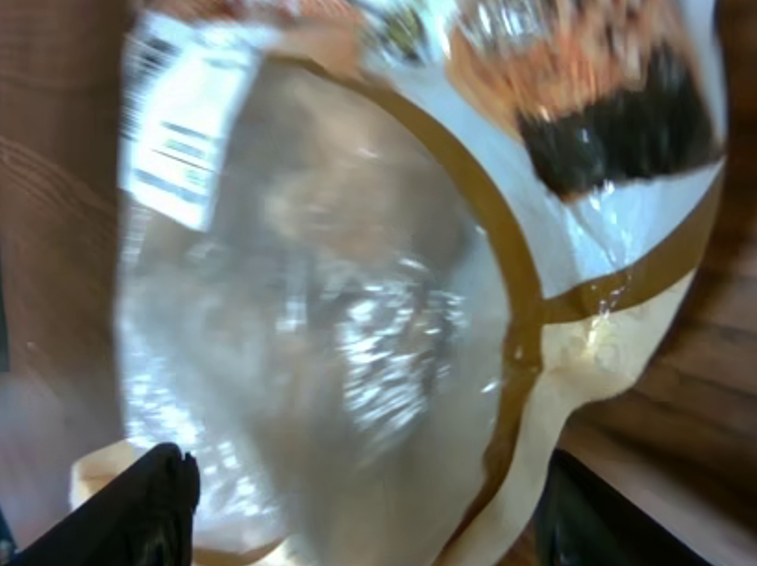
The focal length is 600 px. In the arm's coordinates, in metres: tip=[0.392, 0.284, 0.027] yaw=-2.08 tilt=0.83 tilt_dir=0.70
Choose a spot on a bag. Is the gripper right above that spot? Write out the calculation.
Bag: at (422, 147)
Going straight down, the gripper lands at: (487, 422)
Offset right in the image: about -0.016 m
Offset up in the image: about 0.053 m
Image right, in the arm's axes = (cos(yaw), sin(yaw)) = (cos(-2.08), sin(-2.08)) = (-0.487, -0.873)
Image up, in the arm's axes = (-sin(yaw), cos(yaw)) = (0.873, -0.487)
Move = offset right * image right + offset up * image up = -0.016 * (-0.487, -0.873) + 0.053 * (0.873, -0.487) = (0.054, -0.012) m
New position = tip + move = (0.392, 0.284) + (0.054, -0.012) = (0.446, 0.272) m
Distance to move = sqrt(0.054^2 + (-0.012)^2) = 0.055 m
Lined up (within 0.02 m)? 0.055 >= 0.02, so no
